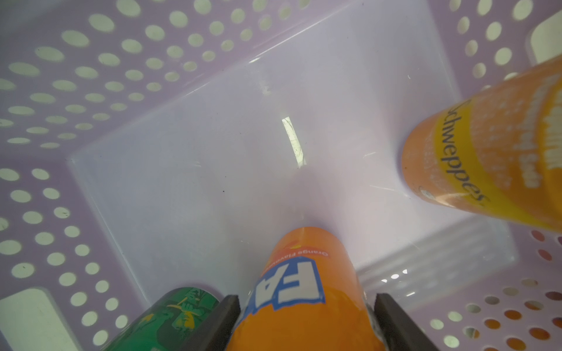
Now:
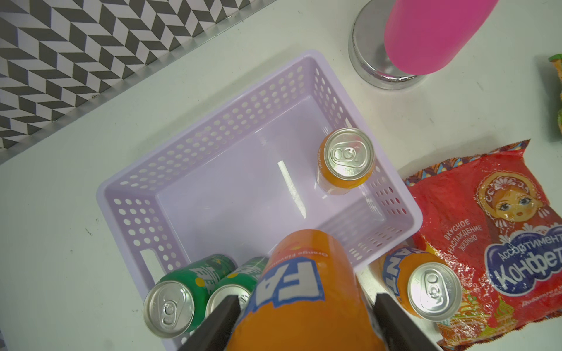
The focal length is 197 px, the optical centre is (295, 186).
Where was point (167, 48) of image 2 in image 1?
out of view
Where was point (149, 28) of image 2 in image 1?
out of view
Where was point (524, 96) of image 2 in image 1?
out of view
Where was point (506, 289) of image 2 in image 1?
out of view
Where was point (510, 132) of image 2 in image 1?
out of view
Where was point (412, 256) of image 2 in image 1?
out of view
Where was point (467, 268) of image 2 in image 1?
out of view
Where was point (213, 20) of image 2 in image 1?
out of view
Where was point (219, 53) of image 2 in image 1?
out of view
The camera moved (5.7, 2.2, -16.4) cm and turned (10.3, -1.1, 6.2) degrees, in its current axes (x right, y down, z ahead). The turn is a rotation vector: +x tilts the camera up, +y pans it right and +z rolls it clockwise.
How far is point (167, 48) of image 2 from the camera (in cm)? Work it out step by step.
Match in image 1: out of view, so can't triangulate
Estimated depth: about 35.8 cm
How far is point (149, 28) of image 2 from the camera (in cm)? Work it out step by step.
Match in image 1: out of view, so can't triangulate
Estimated depth: about 32.0 cm
